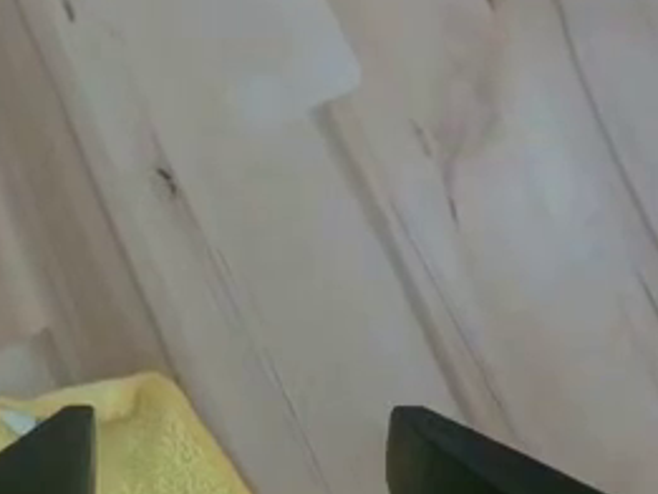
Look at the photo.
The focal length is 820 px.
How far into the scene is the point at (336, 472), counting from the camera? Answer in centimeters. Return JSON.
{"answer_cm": 25.7}

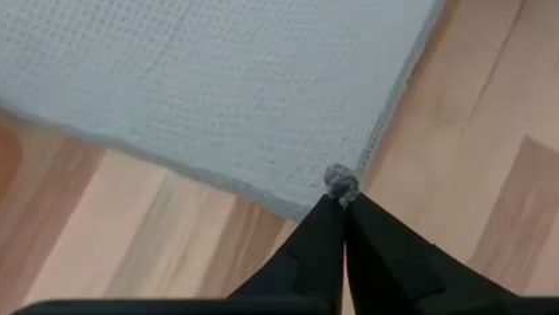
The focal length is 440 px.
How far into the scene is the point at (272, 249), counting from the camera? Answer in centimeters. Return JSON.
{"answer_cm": 30.4}

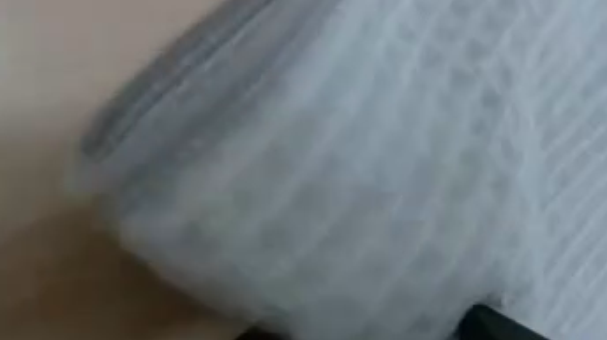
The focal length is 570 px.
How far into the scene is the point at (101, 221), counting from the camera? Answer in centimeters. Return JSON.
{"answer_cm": 9.4}

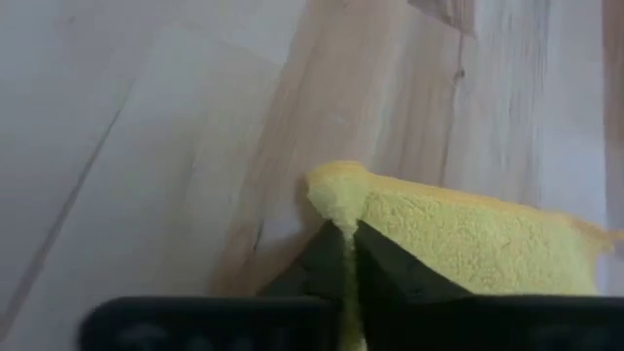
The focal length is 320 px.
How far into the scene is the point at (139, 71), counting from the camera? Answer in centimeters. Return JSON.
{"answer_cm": 9.9}

